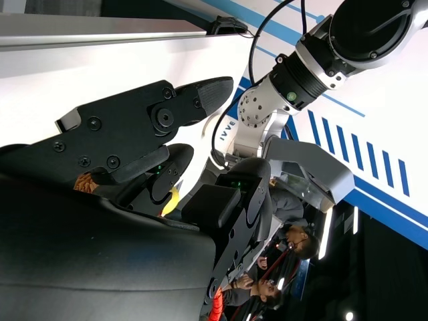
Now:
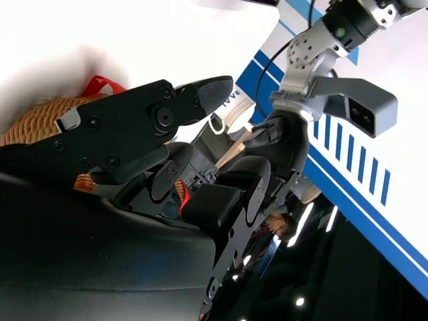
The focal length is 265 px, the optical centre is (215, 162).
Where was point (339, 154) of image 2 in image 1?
[346, 155]
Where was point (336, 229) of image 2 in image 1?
[363, 230]
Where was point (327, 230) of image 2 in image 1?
[354, 232]
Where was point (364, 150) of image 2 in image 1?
[371, 145]
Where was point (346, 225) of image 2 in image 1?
[370, 222]
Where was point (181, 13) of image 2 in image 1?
[160, 64]
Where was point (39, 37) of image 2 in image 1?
[23, 125]
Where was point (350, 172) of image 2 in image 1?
[362, 171]
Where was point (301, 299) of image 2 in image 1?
[350, 313]
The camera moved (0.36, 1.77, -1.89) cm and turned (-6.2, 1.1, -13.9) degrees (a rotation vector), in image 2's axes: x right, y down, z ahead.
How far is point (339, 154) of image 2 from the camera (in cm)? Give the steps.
In image 1: (346, 155)
Lens distortion: small
Corrected for the turn = (346, 155) rotated by (6.2, -1.1, 13.9) degrees = (341, 158)
Parallax in y = 158 - 154 = 4 px, too small to triangulate
Estimated depth: about 106.8 cm
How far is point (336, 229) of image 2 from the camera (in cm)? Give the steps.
In image 1: (363, 230)
Lens distortion: small
Corrected for the turn = (363, 230) rotated by (6.2, -1.1, 13.9) degrees = (336, 231)
Parallax in y = 231 - 229 = 2 px, too small to triangulate
Estimated depth: about 337.6 cm
